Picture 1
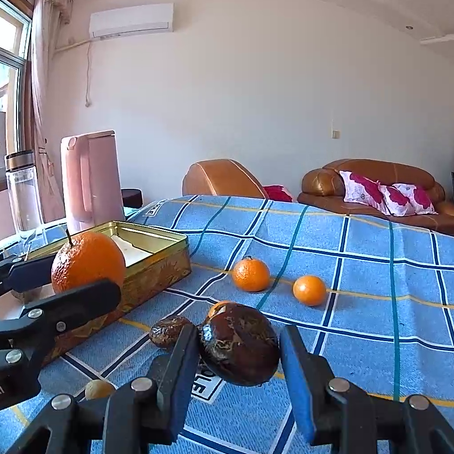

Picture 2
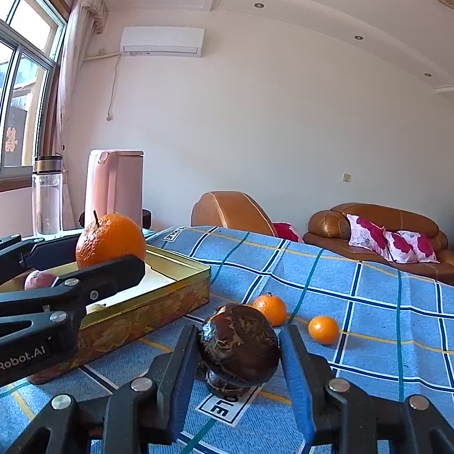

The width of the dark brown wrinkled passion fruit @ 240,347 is 3.6 cm.
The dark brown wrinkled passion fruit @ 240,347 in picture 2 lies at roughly 10.4 cm from the camera.
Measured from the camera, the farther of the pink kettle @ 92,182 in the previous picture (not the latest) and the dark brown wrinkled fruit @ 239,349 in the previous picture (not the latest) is the pink kettle.
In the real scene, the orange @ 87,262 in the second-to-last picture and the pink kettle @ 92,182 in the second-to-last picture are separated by 42.8 cm, point to point.
